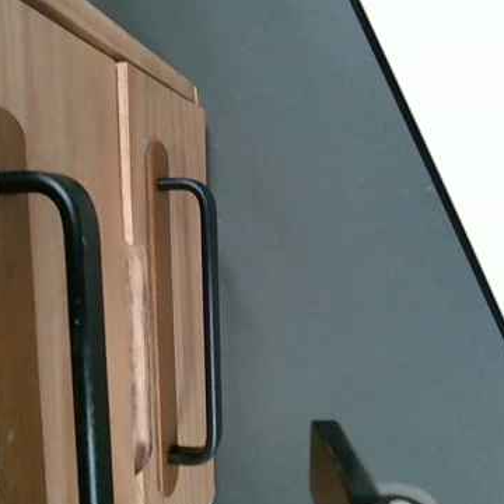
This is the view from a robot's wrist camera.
Operator: Work out how far the gripper fingertips are from the matching handle @ (181, 454). [centimeters] Tell me briefly.
Robot: 18.1 cm.
